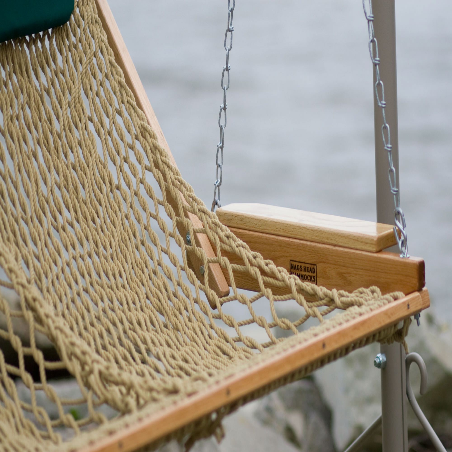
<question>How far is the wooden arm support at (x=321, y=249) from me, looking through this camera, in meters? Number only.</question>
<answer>1.978</answer>
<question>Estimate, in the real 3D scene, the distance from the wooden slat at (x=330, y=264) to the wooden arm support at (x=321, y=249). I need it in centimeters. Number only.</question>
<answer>3.7</answer>
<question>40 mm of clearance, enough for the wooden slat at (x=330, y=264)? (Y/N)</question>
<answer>N</answer>
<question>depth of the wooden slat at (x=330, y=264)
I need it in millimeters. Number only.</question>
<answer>1969</answer>
